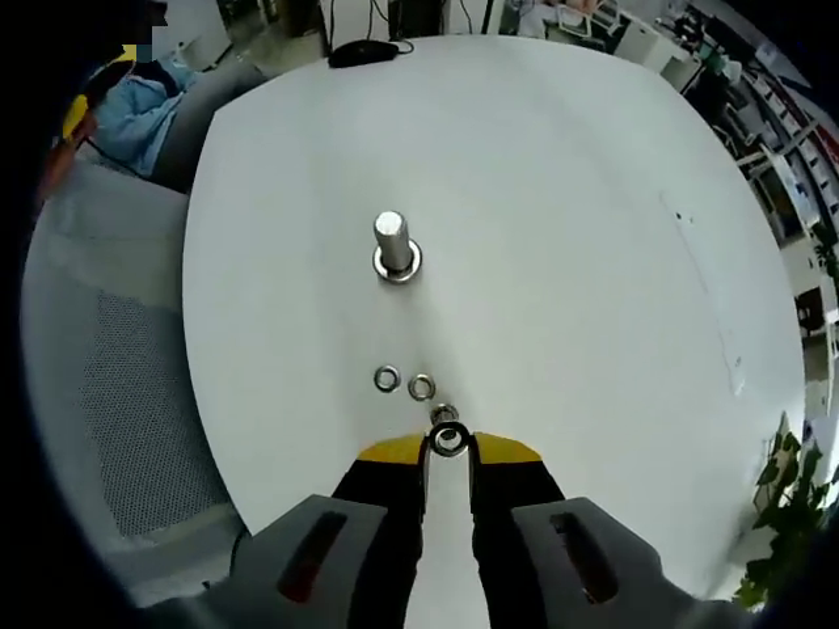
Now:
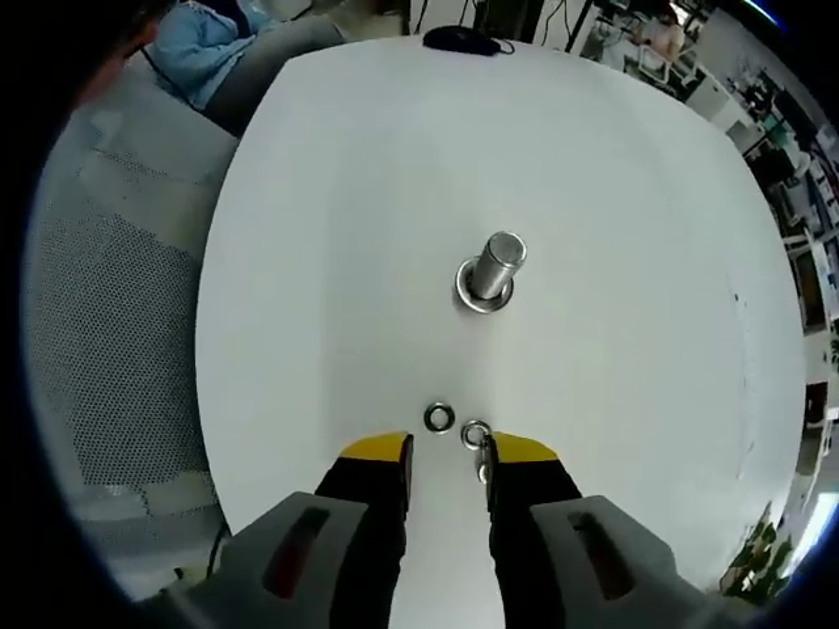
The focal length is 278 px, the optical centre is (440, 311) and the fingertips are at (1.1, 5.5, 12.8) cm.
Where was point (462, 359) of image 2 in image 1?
[398, 326]
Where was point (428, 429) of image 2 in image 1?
[380, 391]
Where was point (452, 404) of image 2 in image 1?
[398, 366]
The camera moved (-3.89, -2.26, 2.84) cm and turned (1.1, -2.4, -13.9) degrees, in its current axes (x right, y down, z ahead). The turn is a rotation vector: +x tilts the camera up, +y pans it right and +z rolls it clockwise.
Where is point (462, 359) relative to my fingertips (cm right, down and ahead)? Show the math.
In image 1: (398, 326)
Lens distortion: small
Corrected for the turn = (398, 326) rotated by (-1.1, 2.4, 13.9) degrees = (407, 322)
Shift in x = 407 - 462 = -55 px
Pixels from centre = 407 - 440 = -33 px
Depth = (focal length · move right - pixels from centre · move ahead) / shift = (278 · (-3.89) - (-33) · 2.84) / (-55) = (-1081.42 - (-93.72)) / (-55) = -987.7 / (-55) = 18.0 cm
Right of the camera = (x - centre x) · depth / focal length = (462 - 440) · 18.0 / 278 = 1.4 cm
Down from the camera = (y - centre y) · depth / focal length = (359 - 311) · 18.0 / 278 = 3.1 cm
From the fingertips = (right, down, depth) - fingertips = (1.4, 3.1, 18.0) - (1.1, 5.5, 12.8) = (0.3, -2.4, 5.2) cm
If I closed now, would that point be between the fingertips? no
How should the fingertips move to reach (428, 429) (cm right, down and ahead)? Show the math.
In image 1: (380, 391)
Lens distortion: small
Corrected for the turn = (380, 391) rotated by (-1.1, 2.4, 13.9) degrees = (374, 381)
Shift in x = 374 - 428 = -54 px
Pixels from centre = 374 - 440 = -66 px
Depth = (focal length · move right - pixels from centre · move ahead) / shift = (278 · (-3.89) - (-66) · 2.84) / (-54) = (-1081.42 - (-187.44)) / (-54) = -893.98 / (-54) = 16.6 cm
Right of the camera ≈ -0.8 cm
Down from the camera ≈ 7.5 cm
From the fingertips = (right, down, depth) - fingertips = (-0.8, 7.5, 16.6) - (1.1, 5.5, 12.8) = (-1.9, 2.0, 3.8) cm
If I closed now, would that point be between the fingertips? no
